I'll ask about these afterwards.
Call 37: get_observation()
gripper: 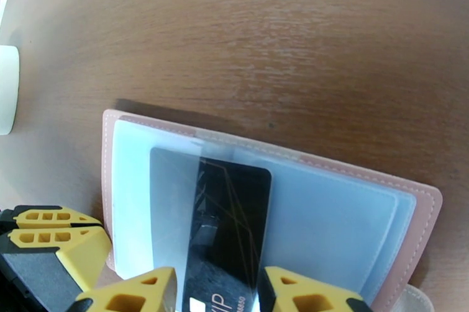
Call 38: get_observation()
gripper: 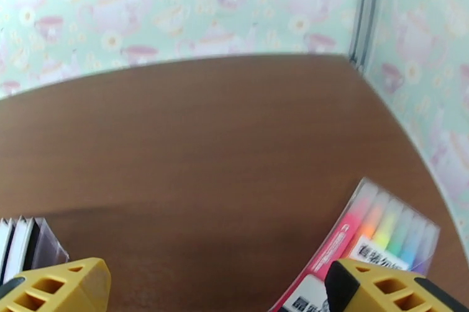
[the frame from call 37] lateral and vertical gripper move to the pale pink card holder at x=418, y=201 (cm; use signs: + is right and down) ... 6.8, -3.1
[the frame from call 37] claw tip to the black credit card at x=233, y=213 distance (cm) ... 2.2
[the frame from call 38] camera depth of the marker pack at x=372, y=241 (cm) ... 15.7
